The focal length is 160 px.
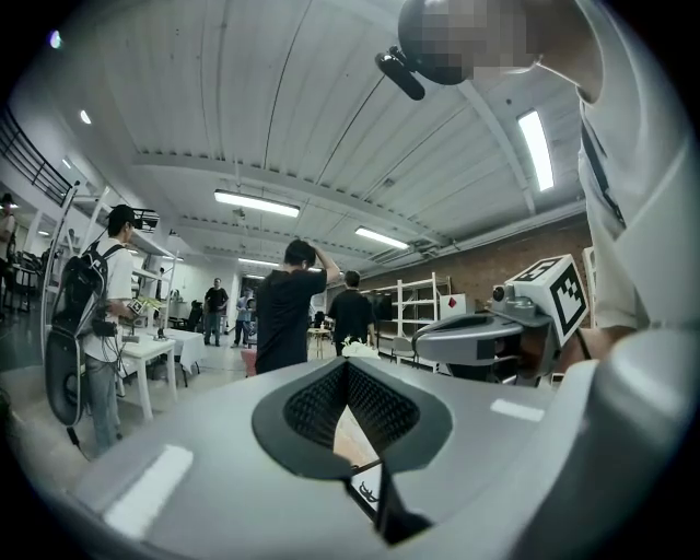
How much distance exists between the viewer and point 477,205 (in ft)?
7.49

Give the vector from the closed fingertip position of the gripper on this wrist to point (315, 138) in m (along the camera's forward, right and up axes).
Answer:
(1.373, -0.350, 1.582)

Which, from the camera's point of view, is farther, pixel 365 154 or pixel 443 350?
pixel 365 154

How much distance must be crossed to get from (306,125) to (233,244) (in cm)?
435.3

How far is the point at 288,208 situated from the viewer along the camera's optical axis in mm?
2188

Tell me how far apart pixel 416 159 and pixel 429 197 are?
2.758 feet

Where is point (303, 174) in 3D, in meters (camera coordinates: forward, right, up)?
(2.033, -0.598, 1.425)

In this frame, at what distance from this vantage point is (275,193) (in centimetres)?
237.8

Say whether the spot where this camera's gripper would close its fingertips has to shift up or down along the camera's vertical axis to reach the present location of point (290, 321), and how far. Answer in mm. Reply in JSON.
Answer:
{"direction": "down", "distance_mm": 192}

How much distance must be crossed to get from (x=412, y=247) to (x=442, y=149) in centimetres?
271.9

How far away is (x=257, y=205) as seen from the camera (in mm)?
2069

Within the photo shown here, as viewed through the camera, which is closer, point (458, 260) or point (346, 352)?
point (346, 352)

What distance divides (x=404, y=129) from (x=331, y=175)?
1.09 metres

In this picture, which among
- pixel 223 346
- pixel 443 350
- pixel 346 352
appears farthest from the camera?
pixel 223 346

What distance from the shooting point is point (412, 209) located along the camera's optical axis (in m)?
2.71

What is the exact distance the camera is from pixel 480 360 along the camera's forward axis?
0.367 feet

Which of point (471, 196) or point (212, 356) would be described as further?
point (212, 356)

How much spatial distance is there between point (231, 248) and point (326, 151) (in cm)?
471.3

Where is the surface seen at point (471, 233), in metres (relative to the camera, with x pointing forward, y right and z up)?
(3.245, 2.915, 1.020)

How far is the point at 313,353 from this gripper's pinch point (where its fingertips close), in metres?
4.67

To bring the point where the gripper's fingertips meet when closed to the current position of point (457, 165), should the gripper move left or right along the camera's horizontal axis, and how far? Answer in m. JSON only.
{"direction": "right", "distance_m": 1.409}

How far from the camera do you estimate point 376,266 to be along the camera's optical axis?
5527 mm

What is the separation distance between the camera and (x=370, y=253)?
16.584 feet

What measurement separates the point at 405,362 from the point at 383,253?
3.05 metres

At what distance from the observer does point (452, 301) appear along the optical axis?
2.87 meters

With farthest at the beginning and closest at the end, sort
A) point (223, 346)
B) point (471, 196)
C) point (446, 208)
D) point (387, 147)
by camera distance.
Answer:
point (223, 346) → point (446, 208) → point (471, 196) → point (387, 147)

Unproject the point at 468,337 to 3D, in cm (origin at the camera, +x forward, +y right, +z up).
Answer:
(11.9, 10.5, -5.2)
